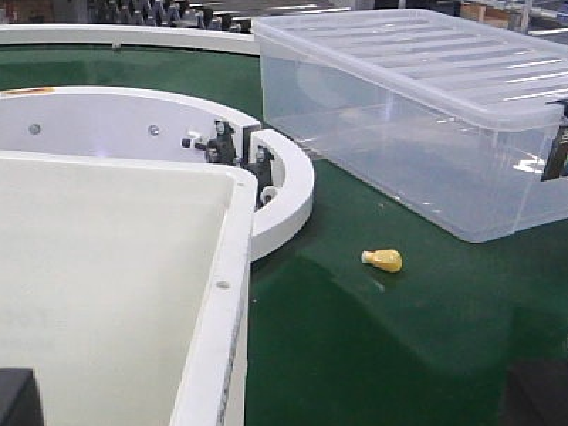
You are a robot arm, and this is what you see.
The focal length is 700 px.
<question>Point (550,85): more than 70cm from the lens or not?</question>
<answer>yes</answer>
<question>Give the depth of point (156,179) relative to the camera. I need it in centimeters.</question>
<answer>44.8cm</answer>
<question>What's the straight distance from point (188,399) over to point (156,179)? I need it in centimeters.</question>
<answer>20.5cm</answer>
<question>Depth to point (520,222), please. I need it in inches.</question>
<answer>34.7in</answer>
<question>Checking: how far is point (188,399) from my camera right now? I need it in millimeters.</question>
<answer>270mm</answer>
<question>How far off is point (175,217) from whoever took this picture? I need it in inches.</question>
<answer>18.0in</answer>
